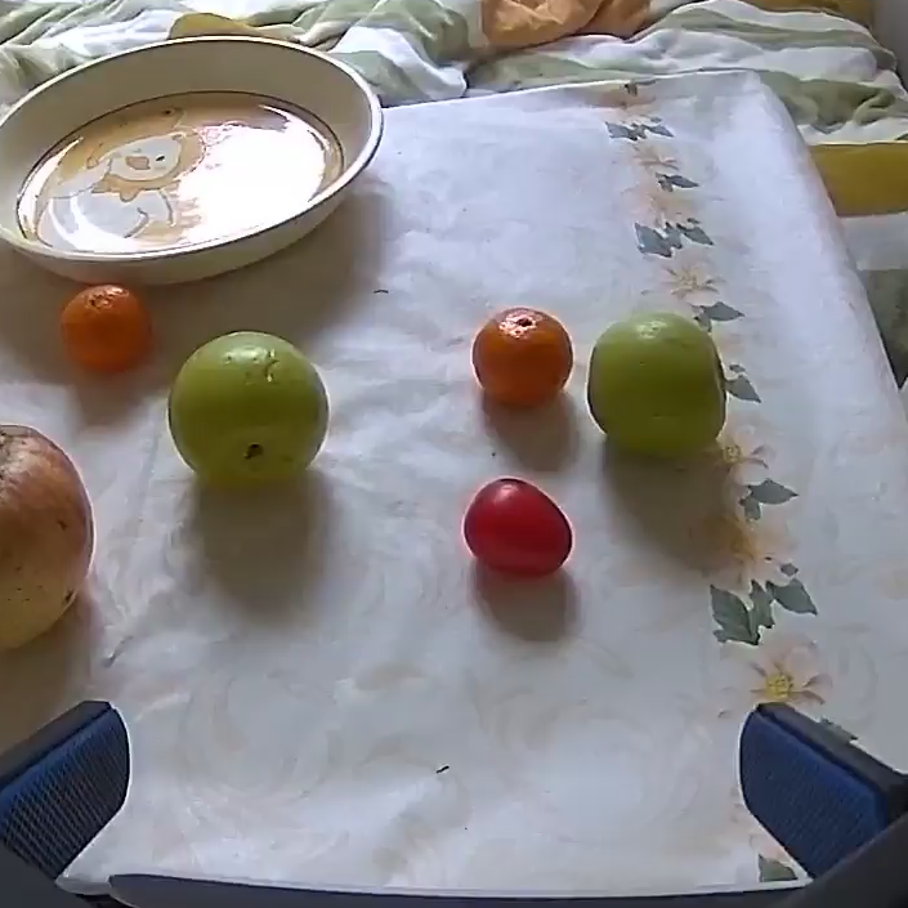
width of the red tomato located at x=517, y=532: 34 millimetres
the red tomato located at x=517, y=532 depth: 300 millimetres
